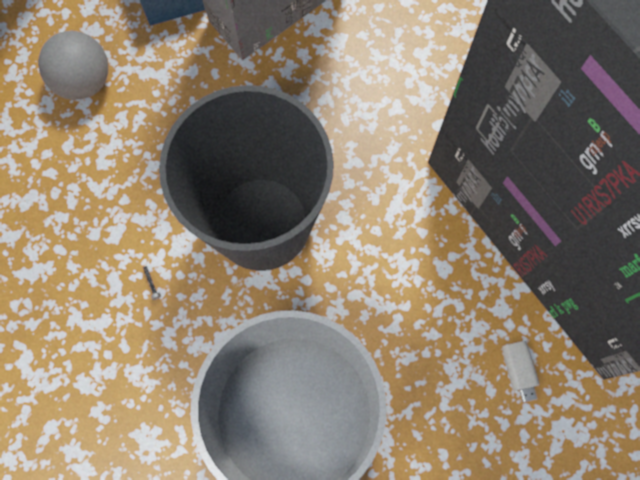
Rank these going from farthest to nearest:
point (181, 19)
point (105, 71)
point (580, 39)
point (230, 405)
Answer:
1. point (181, 19)
2. point (105, 71)
3. point (230, 405)
4. point (580, 39)

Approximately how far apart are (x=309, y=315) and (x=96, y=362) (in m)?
0.14

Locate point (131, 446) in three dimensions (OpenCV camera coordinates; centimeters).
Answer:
(-10.3, 11.2, 43.5)

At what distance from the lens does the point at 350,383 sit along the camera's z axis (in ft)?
1.44

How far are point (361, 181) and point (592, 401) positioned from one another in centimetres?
17.9

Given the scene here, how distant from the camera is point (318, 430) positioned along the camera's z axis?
0.43 meters

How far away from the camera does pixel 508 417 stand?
43.9 centimetres

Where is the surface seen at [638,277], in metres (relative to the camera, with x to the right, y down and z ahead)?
(0.133, 0.016, 0.334)

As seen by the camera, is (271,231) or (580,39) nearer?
(580,39)

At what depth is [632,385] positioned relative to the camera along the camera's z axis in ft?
1.45

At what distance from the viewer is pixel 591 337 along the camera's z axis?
16.52 inches

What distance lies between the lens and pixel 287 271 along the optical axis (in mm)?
460

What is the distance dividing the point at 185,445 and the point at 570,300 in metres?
0.22

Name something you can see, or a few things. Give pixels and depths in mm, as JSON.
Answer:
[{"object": "cup", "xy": [248, 174], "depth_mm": 460}]

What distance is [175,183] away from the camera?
1.262 ft

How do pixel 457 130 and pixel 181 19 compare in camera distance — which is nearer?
pixel 457 130

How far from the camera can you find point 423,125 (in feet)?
1.58

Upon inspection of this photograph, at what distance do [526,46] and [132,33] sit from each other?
0.28 meters
